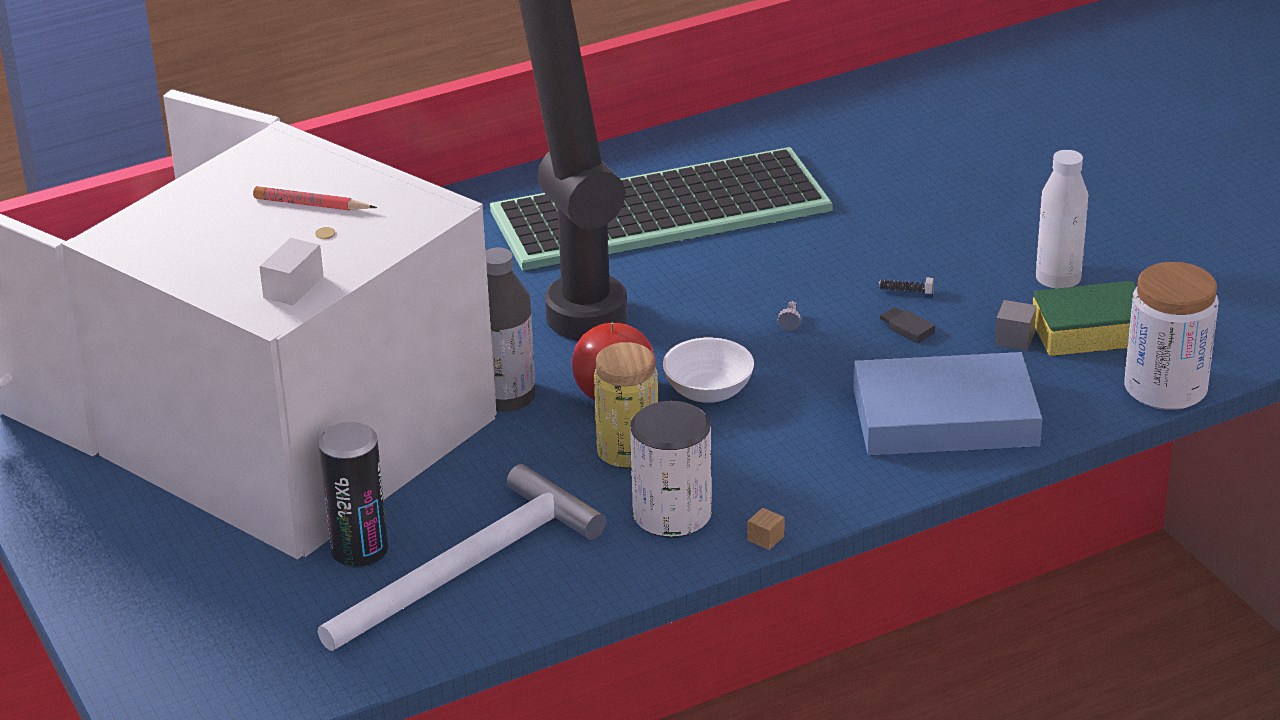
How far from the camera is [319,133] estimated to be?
285.6cm

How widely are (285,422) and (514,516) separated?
0.777 feet

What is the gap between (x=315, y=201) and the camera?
2461mm

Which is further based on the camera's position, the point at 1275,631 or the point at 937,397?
the point at 1275,631

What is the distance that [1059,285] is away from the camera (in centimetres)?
276.5

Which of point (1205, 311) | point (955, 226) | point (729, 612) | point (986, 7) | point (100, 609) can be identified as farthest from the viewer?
point (729, 612)

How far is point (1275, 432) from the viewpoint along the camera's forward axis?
3587mm

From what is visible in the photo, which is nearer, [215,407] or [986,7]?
[215,407]

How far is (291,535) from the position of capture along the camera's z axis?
2412 millimetres

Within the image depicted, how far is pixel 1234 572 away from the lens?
3.78 m

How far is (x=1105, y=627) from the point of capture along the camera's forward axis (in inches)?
147.02

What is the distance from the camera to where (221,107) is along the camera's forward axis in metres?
2.63

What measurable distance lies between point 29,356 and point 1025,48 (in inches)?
51.73

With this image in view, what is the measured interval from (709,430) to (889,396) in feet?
0.79

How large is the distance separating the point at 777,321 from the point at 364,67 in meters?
2.60

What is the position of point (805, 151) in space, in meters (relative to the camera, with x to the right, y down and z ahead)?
(0.191, -0.241, 3.015)

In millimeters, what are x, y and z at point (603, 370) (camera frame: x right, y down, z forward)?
(-34, 10, 2469)

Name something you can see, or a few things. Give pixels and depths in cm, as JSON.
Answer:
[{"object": "bolt", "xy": [909, 286], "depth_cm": 275.6}]
